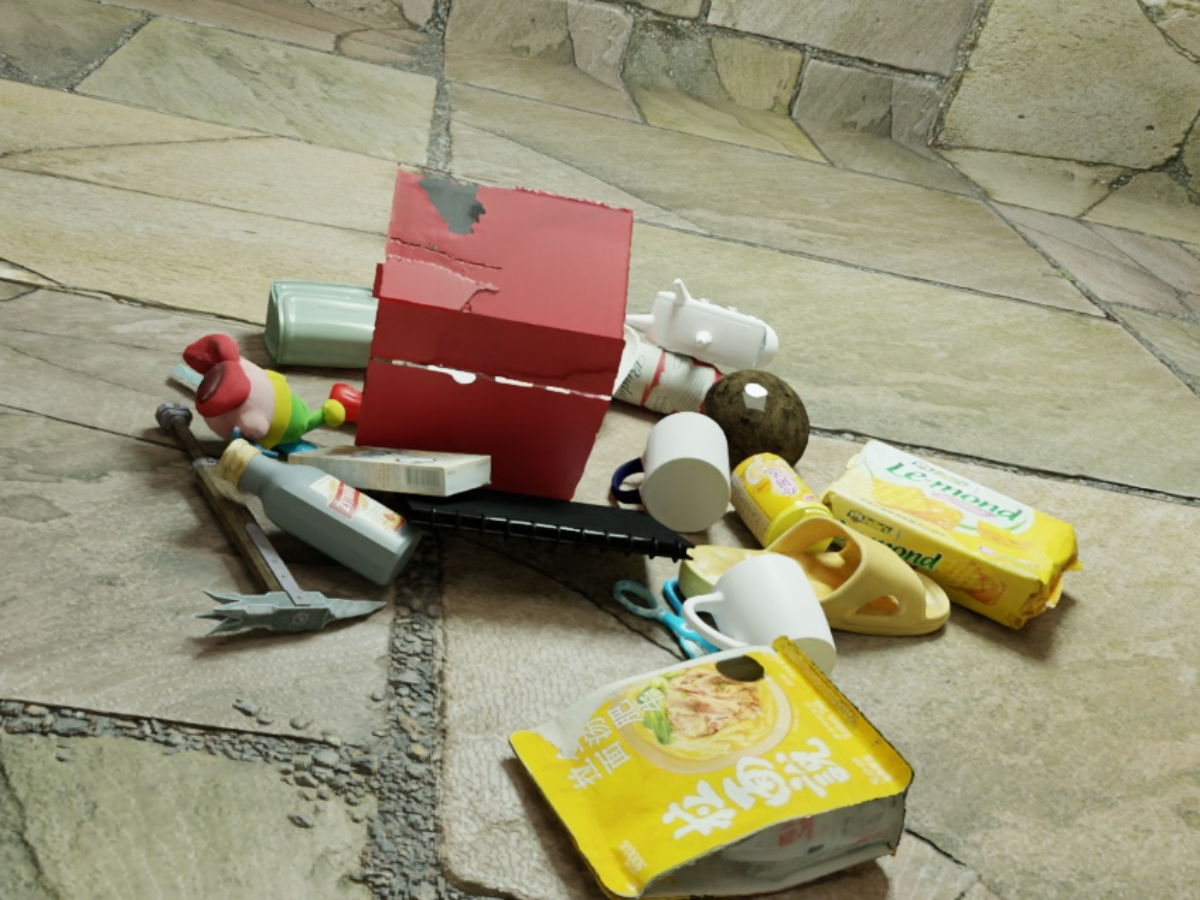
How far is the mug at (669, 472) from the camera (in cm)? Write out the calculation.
Endpoints: (683, 411), (683, 534)
Physical size ≈ 11.5 cm
Apparent size = 534 - 411 = 123 px
Focal length ≈ 1300 px
Depth = focal length × physical size / apparent size = 1300 × 11.5 / 123 = 121.5 cm
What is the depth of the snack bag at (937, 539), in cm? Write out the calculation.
Endpoints: (826, 488), (1061, 593)
Physical size ≈ 24.7 cm
Apparent size = √((1061 - 826)² + (593 - 488)²) = 257 px
Depth = focal length × physical size / apparent size = 1300 × 24.7 / 257 = 124.9 cm
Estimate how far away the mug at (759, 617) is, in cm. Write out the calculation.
Endpoints: (683, 606), (834, 642)
Physical size ≈ 12.1 cm
Apparent size = √((834 - 683)² + (642 - 606)²) = 155 px
Depth = focal length × physical size / apparent size = 1300 × 12.1 / 155 = 101.5 cm
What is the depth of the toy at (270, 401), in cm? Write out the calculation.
Endpoints: (182, 353), (352, 422)
Physical size ≈ 15.8 cm
Apparent size = √((352 - 182)² + (422 - 353)²) = 183 px
Depth = focal length × physical size / apparent size = 1300 × 15.8 / 183 = 112.2 cm
